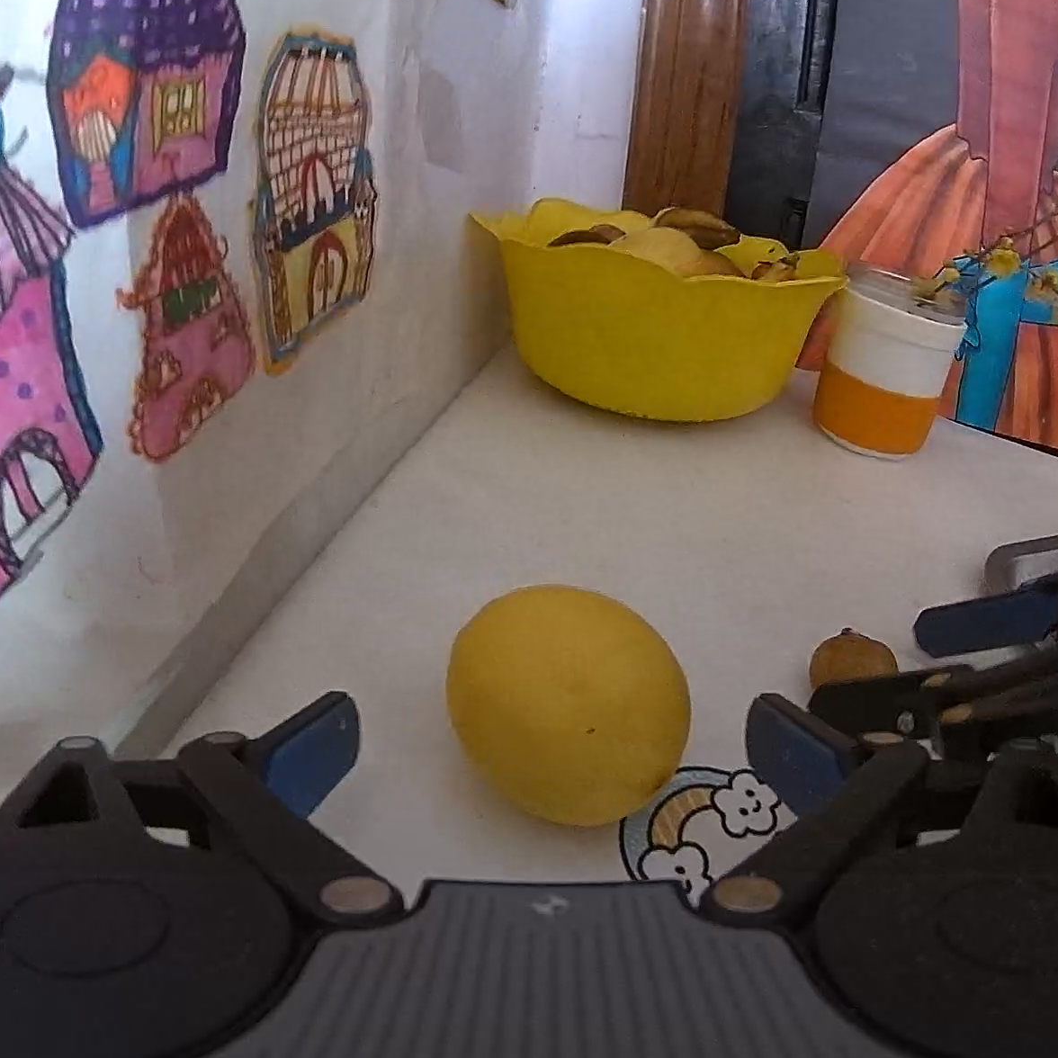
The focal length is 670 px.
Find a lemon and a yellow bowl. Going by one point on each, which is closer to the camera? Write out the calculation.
Lemon: at (569, 701), depth ≈ 13.2 cm
Yellow bowl: at (623, 336), depth ≈ 30.5 cm
Comparison: 13.2 < 30.5
Closer to the camera: lemon
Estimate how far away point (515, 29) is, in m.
0.31
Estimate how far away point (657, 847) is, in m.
0.15
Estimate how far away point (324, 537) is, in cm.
23.2
